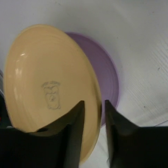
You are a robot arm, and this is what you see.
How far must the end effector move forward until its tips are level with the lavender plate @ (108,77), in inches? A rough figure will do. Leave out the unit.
4
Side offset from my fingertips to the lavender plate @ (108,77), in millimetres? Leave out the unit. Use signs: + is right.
20
